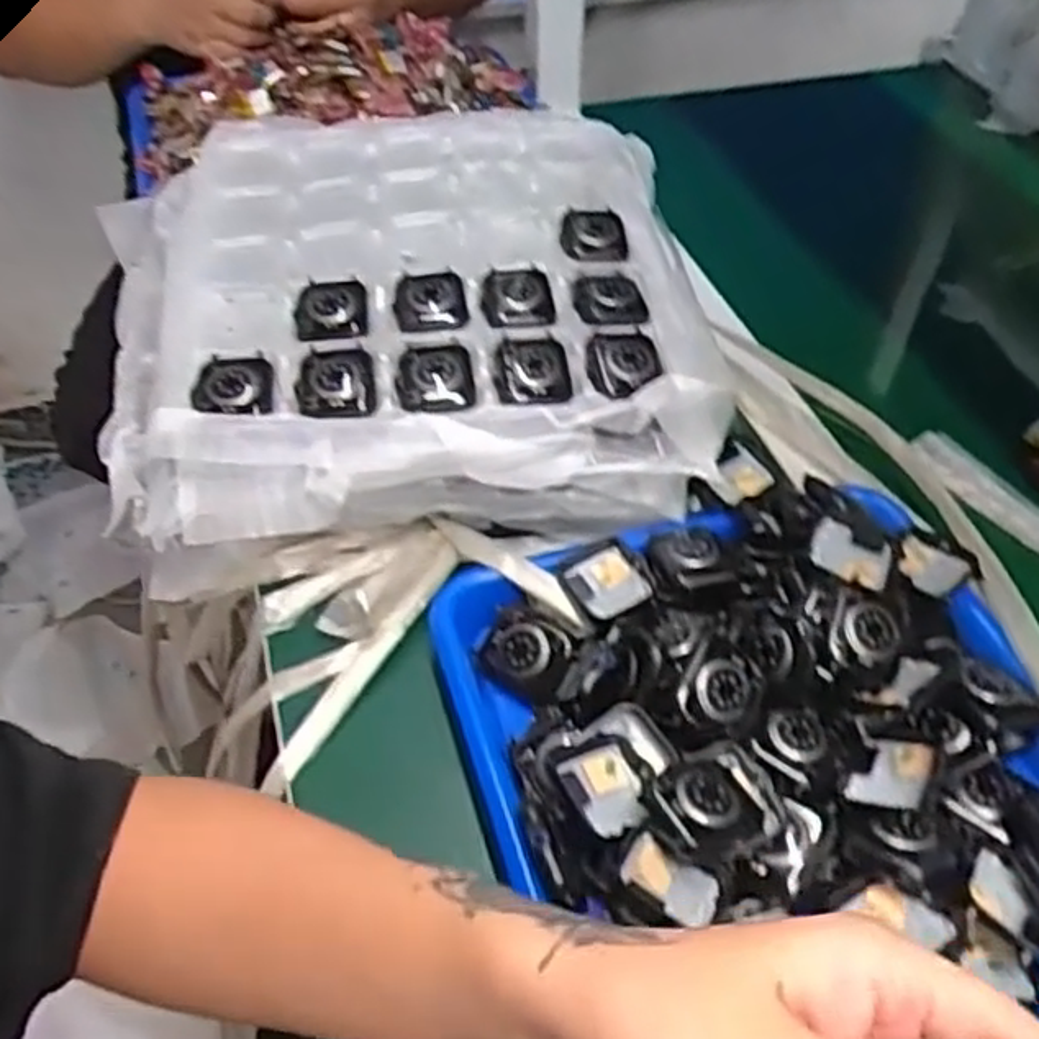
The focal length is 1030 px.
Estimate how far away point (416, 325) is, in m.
0.573
